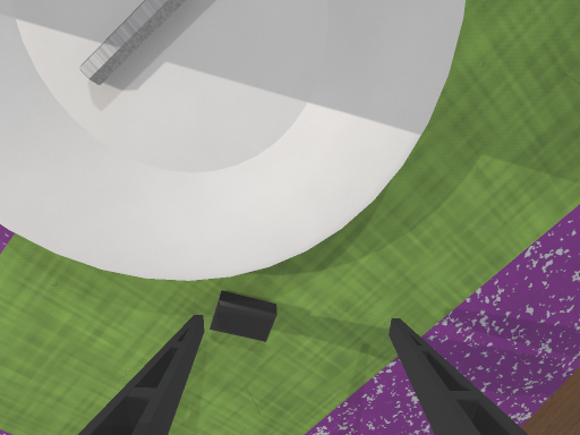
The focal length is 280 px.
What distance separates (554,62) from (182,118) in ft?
0.536

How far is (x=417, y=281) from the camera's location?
0.502ft

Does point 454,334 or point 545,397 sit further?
point 545,397

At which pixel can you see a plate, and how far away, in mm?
(211, 126), 115 mm

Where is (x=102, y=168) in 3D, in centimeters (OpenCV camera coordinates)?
(-7.7, -2.0, 11.4)

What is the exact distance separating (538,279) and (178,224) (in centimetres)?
19.9

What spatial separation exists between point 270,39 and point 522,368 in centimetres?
24.5

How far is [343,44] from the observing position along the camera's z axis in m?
0.107

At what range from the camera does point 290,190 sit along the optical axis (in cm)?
11.8

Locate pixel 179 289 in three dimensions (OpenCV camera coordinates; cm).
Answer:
(-5.7, 3.7, 14.3)

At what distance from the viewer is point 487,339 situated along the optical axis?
0.171 m

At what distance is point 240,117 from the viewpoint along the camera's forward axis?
115 mm

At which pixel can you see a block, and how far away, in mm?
(244, 316), 138 mm

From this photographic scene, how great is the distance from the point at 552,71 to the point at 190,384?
9.59 inches

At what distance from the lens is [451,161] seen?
13.3 cm

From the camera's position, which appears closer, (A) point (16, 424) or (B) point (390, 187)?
(B) point (390, 187)

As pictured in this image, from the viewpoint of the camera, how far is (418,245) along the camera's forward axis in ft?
0.479

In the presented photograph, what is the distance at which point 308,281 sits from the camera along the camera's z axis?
0.484 ft
